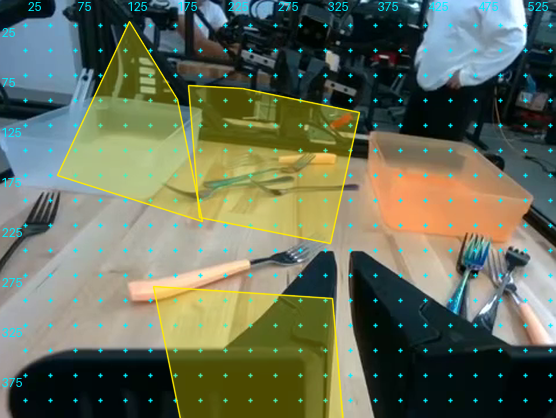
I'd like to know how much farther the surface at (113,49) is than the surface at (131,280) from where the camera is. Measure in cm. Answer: Just about 39.8 cm.
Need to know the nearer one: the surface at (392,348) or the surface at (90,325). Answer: The surface at (392,348), by the look of it.
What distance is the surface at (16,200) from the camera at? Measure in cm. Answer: It's roughly 42.6 cm from the lens.
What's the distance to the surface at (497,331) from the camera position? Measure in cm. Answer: Its depth is about 29.9 cm.
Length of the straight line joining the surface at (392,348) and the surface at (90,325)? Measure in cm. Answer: approx 27.2 cm
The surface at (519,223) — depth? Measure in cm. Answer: Its depth is about 47.3 cm.
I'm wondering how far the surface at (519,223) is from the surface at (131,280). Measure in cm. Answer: ~46.6 cm
